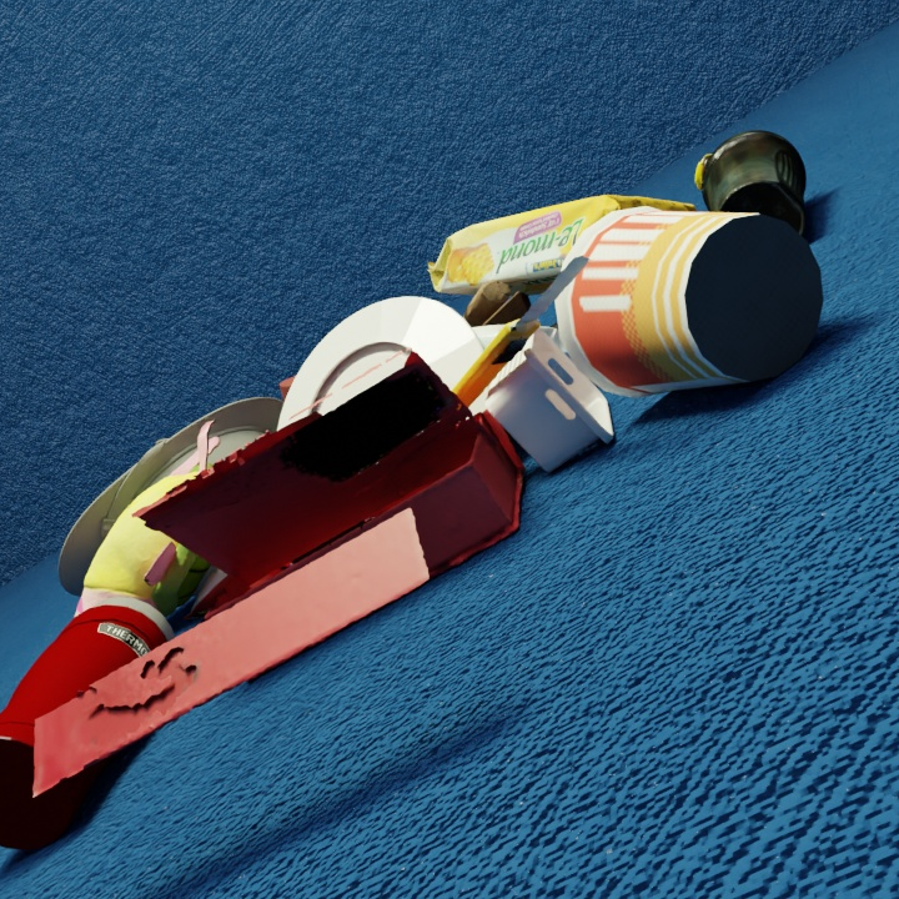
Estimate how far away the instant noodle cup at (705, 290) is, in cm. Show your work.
Edge pixels: (555, 302), (822, 302)
Real span ≈ 16.3 cm
Span in pixels = 822 - 555 = 267 px
Focal length ≈ 1150 px
Distance = focal length · real span / span in pixels = 1150 · 16.3 / 267 = 70.2 cm
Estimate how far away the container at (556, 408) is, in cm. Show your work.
Edge pixels: (523, 346), (613, 440)
Real span ≈ 9.0 cm
Span in pixels = √((613 - 523)² + (440 - 346)²) = 130 px
Distance = focal length · real span / span in pixels = 1150 · 9.0 / 130 = 79.6 cm
